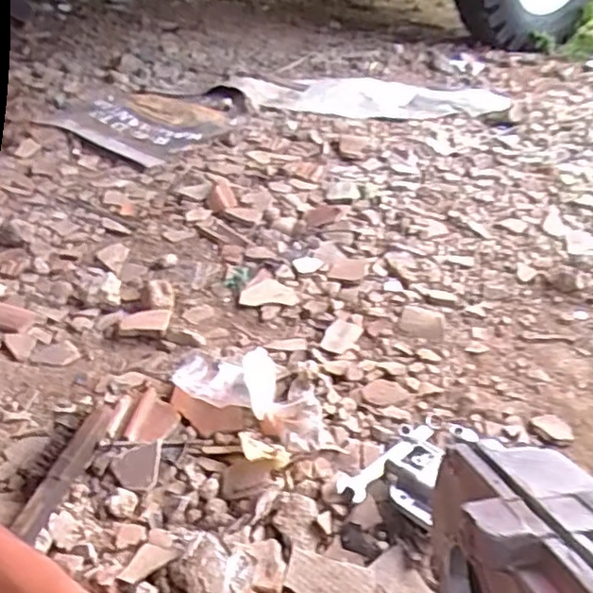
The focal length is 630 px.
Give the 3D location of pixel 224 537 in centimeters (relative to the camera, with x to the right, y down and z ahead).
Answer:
(-7.8, 26.0, 68.4)

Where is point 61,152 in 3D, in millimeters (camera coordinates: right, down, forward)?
(-520, -319, 1404)

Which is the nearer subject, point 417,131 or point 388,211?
point 388,211

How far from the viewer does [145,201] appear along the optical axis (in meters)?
1.266

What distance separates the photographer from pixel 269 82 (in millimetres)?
1903

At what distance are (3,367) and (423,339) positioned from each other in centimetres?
62.3

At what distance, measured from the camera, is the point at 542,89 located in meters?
2.100

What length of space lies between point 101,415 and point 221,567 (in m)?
0.242

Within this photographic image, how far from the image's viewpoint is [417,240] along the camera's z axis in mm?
1237

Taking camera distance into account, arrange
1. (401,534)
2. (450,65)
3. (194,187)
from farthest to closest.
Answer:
1. (450,65)
2. (194,187)
3. (401,534)

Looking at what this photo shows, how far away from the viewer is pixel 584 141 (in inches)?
70.71

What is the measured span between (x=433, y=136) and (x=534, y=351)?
0.858 meters

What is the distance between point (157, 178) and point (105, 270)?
0.347m

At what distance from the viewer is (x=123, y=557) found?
2.235 feet

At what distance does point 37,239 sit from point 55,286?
0.164 metres

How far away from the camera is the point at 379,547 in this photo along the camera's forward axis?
708 mm

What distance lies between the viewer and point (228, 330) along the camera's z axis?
98.8cm

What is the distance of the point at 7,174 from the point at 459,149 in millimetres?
1075

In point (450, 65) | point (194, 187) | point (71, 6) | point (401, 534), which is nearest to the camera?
point (401, 534)

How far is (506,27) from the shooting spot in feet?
8.088

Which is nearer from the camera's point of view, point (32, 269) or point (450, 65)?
point (32, 269)

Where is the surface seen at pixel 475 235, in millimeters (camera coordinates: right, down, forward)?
(360, -123, 1276)

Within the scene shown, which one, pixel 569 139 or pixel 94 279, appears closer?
pixel 94 279
